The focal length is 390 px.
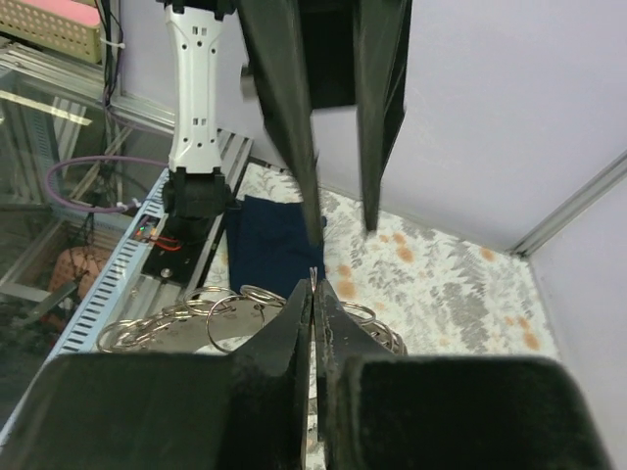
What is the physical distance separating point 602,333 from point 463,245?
1.012 feet

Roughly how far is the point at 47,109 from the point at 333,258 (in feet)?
1.957

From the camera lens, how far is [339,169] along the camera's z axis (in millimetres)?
870

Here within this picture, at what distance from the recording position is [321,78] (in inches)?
6.78

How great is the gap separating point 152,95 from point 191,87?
1.280 ft

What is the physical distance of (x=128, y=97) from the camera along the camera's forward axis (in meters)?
0.791

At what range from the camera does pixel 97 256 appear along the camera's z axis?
0.555 metres

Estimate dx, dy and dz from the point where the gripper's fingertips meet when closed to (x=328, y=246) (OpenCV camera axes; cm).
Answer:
(2.3, -0.6, 58.1)

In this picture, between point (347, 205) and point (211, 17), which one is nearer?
point (211, 17)

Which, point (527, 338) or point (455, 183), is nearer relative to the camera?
point (527, 338)

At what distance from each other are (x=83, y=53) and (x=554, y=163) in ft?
3.327

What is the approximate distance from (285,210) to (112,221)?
285mm

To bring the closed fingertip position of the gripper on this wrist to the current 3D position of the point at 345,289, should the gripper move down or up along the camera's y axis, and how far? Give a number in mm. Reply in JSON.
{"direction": "down", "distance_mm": 69}

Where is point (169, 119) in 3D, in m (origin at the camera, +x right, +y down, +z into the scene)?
(-0.307, -0.250, 0.797)

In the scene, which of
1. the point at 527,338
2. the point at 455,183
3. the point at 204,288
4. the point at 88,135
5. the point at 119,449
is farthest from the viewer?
the point at 455,183

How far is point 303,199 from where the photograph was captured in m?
0.138

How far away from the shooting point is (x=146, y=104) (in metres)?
0.795

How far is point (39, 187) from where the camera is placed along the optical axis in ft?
1.934

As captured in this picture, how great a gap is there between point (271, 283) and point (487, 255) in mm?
556

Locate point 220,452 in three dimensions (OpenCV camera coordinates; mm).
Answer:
(-7, 16, 29)

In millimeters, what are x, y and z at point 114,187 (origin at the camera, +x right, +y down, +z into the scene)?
(-342, -88, 642)

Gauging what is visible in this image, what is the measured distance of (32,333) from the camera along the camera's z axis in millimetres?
461

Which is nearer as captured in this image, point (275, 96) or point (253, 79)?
point (275, 96)

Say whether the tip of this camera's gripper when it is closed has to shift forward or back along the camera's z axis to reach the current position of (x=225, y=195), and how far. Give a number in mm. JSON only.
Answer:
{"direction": "forward", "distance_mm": 399}

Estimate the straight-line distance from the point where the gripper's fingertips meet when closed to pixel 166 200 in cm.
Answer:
43.5

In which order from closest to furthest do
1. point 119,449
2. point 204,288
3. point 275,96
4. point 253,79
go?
1. point 119,449
2. point 275,96
3. point 253,79
4. point 204,288

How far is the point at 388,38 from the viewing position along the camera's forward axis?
0.421ft
